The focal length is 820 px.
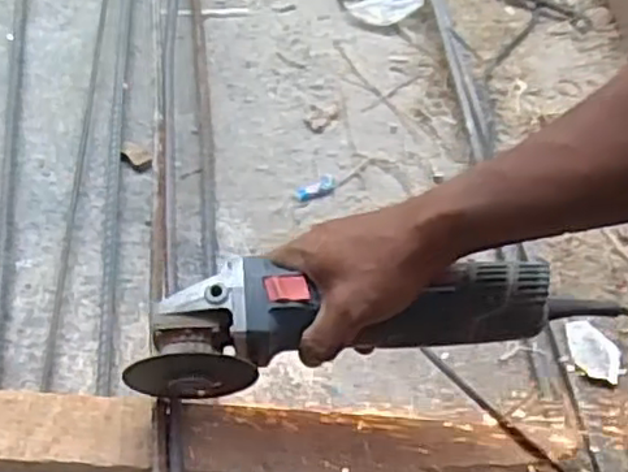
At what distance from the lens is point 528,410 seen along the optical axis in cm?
70.5

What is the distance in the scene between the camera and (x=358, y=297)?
1.711 feet

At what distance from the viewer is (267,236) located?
777mm

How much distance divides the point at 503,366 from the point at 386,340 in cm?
20.6

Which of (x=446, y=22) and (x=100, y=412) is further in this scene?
(x=446, y=22)

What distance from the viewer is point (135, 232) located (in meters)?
0.746

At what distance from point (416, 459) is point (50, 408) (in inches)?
10.63

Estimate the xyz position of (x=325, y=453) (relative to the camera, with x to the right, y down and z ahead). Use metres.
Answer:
(0.008, 0.156, 0.584)

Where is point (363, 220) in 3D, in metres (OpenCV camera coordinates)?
(0.030, -0.009, 0.540)

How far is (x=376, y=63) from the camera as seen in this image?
977 millimetres

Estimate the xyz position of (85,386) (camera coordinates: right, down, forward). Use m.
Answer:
(-0.182, 0.120, 0.630)

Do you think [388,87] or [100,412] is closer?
[100,412]

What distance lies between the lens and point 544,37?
1070mm

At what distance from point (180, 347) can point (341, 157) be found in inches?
14.90

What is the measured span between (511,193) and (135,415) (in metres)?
0.301

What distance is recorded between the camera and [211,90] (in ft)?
2.926

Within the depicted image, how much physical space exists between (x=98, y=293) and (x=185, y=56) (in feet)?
1.089

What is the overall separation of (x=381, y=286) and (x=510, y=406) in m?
0.254

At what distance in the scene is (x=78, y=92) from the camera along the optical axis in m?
0.860

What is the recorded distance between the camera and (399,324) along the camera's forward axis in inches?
21.94
